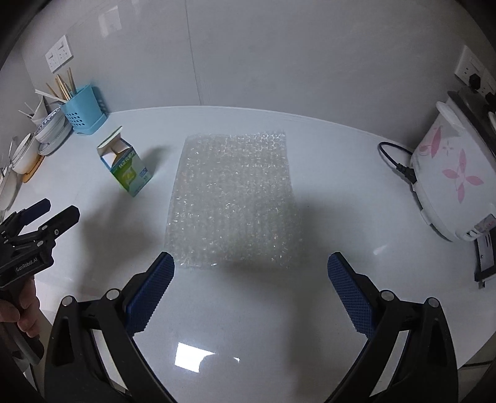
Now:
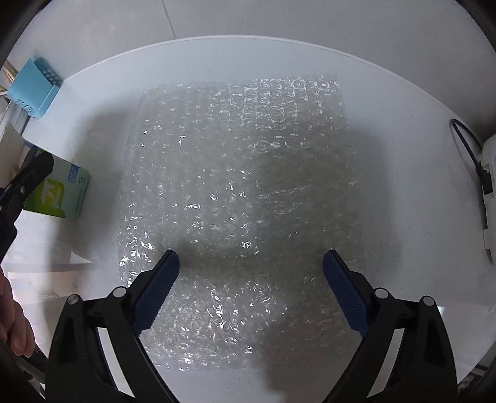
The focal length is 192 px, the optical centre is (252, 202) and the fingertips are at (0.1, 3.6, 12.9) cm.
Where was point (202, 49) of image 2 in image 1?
[217, 114]
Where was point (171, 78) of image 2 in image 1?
[201, 130]
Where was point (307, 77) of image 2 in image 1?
[269, 132]
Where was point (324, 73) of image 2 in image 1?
[279, 130]
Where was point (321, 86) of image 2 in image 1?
[275, 137]
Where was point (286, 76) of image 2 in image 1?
[258, 131]
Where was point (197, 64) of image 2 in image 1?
[215, 123]
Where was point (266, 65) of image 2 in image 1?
[250, 126]
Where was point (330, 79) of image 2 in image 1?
[280, 132]
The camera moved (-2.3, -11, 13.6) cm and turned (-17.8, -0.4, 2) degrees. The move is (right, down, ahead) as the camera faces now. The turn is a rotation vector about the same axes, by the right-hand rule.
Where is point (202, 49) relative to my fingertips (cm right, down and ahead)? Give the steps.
Same point in image 1: (217, 114)
Lens distortion: too large to triangulate
Depth ≈ 16.1 cm
Right of the camera ≈ -5.7 cm
Down from the camera ≈ -17.5 cm
Offset = (right, down, depth) − fingertips = (-5.7, -17.5, 16.1) − (0.1, 3.6, 12.9) = (-5.8, -21.1, 3.2) cm
Between the fingers? no
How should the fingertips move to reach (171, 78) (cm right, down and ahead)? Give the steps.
Same point in image 1: (201, 130)
Lens distortion: too large to triangulate
Depth ≈ 15.1 cm
Right of the camera ≈ -8.2 cm
Down from the camera ≈ -12.4 cm
Offset = (right, down, depth) − fingertips = (-8.2, -12.4, 15.1) − (0.1, 3.6, 12.9) = (-8.3, -16.0, 2.2) cm
Between the fingers? no
